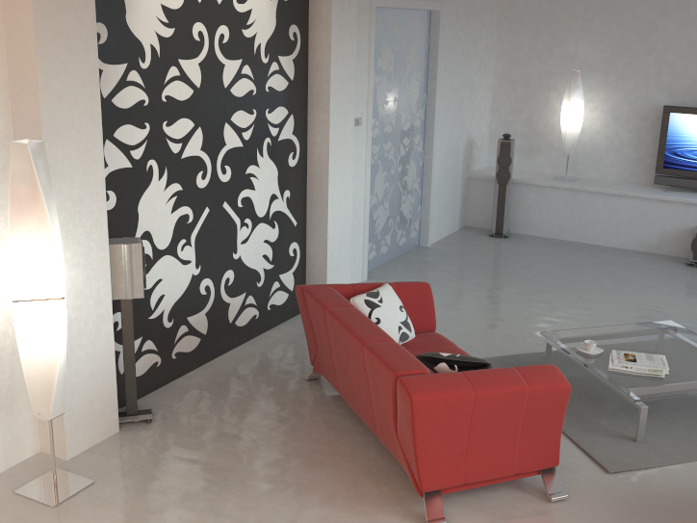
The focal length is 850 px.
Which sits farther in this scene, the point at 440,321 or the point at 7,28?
the point at 440,321

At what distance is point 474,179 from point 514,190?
51 cm

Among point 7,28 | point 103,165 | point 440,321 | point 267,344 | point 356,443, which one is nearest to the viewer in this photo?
point 7,28

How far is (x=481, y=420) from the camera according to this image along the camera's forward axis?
164 inches

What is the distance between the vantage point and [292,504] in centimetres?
433

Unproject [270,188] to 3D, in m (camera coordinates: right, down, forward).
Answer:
(-0.58, -0.55, 6.42)

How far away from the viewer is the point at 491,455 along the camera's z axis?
4.28 metres

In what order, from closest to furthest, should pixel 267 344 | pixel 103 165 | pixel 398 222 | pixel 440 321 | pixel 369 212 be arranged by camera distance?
pixel 103 165 → pixel 267 344 → pixel 440 321 → pixel 369 212 → pixel 398 222

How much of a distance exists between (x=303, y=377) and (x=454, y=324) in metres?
1.65

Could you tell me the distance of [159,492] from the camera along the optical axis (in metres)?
4.41

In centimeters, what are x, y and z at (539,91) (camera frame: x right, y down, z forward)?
(228, -202, 1010)

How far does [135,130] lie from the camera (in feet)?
16.6

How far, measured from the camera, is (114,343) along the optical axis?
4896mm

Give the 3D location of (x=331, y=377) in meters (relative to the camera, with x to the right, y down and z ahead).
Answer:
(-0.10, 0.71, 5.27)

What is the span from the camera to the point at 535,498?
4411mm

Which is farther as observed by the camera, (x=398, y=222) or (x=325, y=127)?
(x=398, y=222)

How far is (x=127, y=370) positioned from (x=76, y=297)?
2.24ft

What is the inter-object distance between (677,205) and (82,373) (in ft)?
22.0

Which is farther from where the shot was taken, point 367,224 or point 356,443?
point 367,224

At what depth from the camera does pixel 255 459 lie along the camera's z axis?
4753 millimetres

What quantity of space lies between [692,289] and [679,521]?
4260 millimetres

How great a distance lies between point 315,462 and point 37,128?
89.2 inches

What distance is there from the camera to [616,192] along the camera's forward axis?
9.29m
